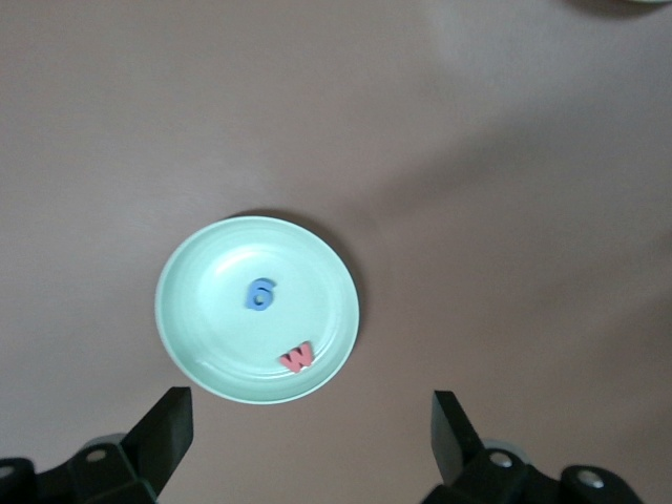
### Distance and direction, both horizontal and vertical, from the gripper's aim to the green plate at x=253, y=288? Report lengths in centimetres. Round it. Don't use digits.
eight centimetres left / one centimetre up

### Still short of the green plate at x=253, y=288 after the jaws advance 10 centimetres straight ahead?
yes

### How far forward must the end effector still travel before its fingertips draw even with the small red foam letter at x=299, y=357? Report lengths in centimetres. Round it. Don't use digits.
twenty-six centimetres

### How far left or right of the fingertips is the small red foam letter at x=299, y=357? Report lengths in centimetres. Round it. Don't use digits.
three centimetres left

